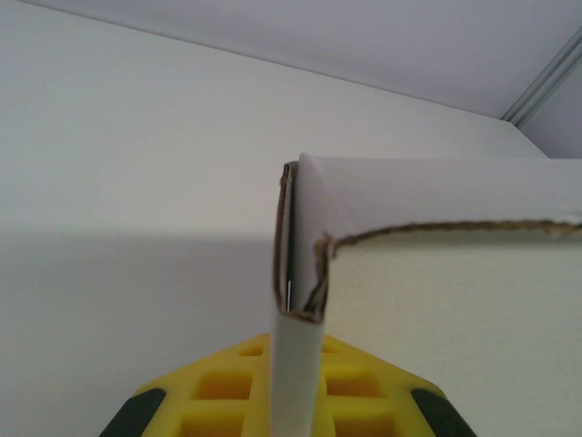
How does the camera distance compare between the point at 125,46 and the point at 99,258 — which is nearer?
the point at 99,258

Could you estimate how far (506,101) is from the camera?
0.778 meters

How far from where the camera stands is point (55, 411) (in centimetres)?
16.8

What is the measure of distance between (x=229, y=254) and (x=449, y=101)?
66.0 centimetres

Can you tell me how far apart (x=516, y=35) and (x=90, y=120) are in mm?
737

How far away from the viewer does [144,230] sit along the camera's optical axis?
25.6cm

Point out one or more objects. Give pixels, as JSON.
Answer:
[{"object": "paper box", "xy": [436, 301]}]

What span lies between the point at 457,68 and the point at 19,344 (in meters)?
0.776

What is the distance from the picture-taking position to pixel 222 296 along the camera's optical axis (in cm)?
24.2

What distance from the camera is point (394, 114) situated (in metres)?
0.575

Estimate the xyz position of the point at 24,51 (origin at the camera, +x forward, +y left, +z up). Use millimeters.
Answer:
(349, 261, 165)

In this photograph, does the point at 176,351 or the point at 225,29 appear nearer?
the point at 176,351

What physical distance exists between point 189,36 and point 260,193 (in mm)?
336

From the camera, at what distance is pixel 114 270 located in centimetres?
22.7

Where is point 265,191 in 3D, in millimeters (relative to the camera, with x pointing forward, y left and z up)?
(333, 21, 25)

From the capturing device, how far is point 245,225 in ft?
0.965

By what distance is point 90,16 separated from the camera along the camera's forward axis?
18.57 inches

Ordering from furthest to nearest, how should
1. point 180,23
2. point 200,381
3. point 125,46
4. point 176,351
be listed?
point 180,23
point 125,46
point 176,351
point 200,381
